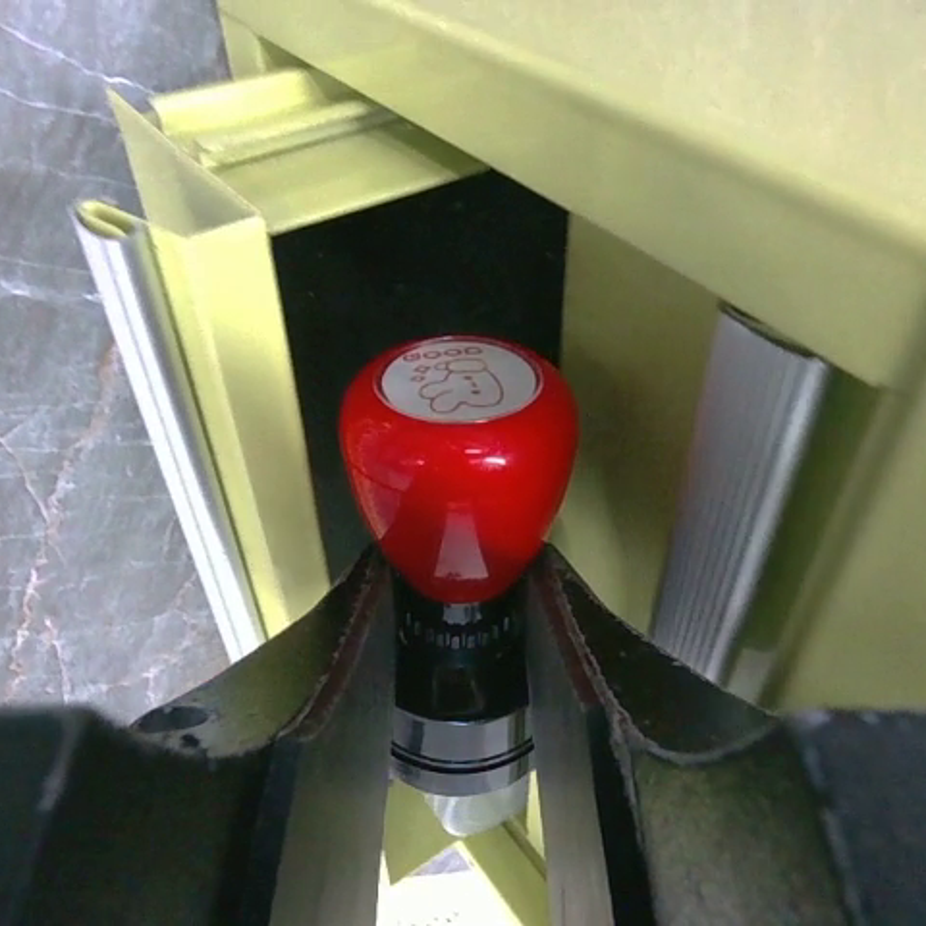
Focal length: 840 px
Which way, left or right, should the robot turn its wrist to bring the open drawer at (207, 328) to the middle of the picture?
=> left
Is the strip of image to the left of the open drawer at (207, 328) narrower than the strip to its right?
=> yes
